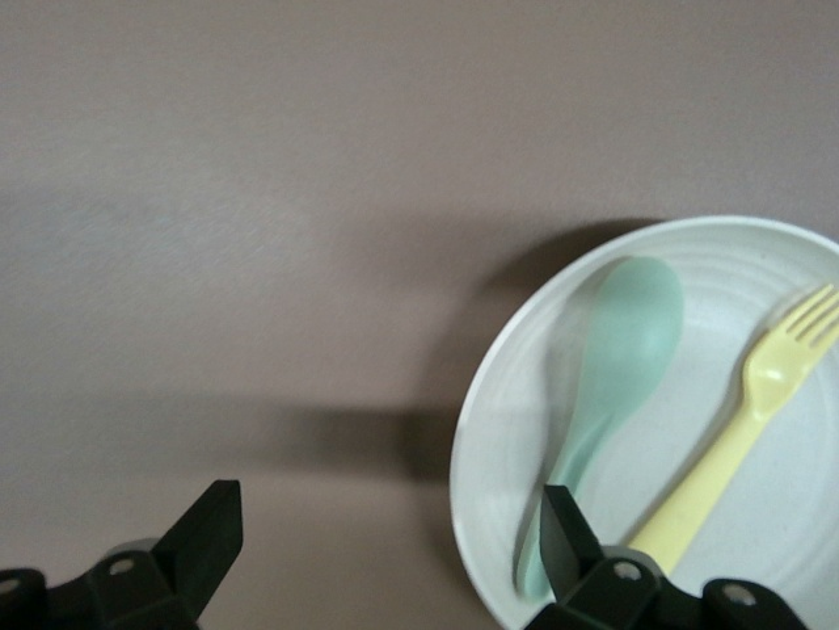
If I want a cropped picture showing the fork @ (x=781, y=360) without the spoon @ (x=639, y=302), should I cut from the right or left side? Left
If a pointer moved straight across the picture from left to right, would it pass the fork @ (x=781, y=360) before the spoon @ (x=639, y=302)? No
Should the operator aim the camera further right or left to push the plate @ (x=743, y=268) out of the frame sooner? Left
